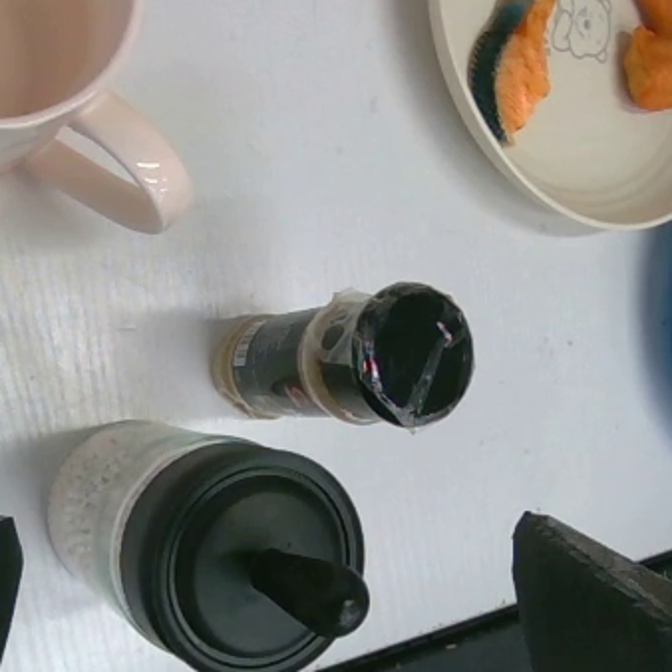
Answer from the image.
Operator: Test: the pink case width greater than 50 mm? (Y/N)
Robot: not in this picture
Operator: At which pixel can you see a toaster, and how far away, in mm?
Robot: not in this picture
